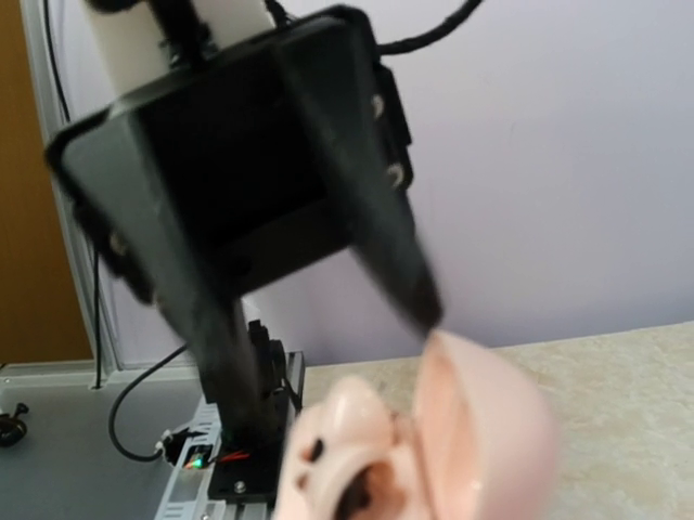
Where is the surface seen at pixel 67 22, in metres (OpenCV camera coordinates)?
(-0.365, -0.317, 0.658)

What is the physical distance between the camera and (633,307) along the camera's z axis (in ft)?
2.65

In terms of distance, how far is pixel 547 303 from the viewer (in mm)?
802

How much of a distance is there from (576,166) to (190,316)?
745 millimetres

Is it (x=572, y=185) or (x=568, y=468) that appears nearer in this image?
(x=568, y=468)

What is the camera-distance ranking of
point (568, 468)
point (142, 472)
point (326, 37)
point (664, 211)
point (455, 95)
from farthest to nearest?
point (664, 211) → point (455, 95) → point (142, 472) → point (568, 468) → point (326, 37)

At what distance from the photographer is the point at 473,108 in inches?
28.02

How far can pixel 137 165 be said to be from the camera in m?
0.12

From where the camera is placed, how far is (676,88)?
700 millimetres

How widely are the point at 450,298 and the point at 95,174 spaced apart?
2.353 ft

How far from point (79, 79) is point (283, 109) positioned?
26.35 inches

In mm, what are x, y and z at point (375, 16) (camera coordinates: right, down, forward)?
(43, -308, 664)

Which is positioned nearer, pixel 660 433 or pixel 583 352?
pixel 660 433

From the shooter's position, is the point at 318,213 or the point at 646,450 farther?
the point at 646,450

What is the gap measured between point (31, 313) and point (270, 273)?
2.599 feet

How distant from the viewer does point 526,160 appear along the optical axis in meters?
0.73

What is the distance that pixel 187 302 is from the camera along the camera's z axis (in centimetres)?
9.9

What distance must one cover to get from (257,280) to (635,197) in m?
0.75

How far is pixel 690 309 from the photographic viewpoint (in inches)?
31.99

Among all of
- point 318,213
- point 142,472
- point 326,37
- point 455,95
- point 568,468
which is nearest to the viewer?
point 326,37

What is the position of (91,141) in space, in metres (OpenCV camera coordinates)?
(-0.060, -0.029, 0.125)

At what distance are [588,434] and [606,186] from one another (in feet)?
1.22

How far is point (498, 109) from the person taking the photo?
0.71 m
